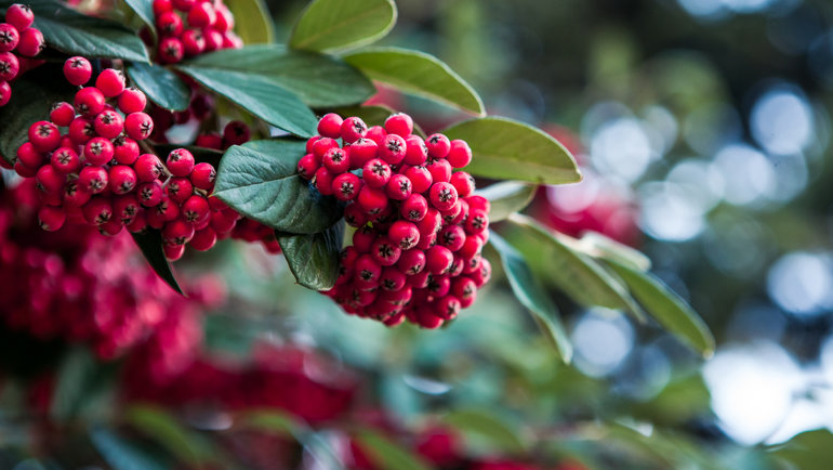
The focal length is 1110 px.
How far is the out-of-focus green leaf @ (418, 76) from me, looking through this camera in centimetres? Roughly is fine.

33

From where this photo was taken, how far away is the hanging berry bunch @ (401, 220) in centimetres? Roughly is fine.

28

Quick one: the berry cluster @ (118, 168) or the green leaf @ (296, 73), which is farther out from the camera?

green leaf

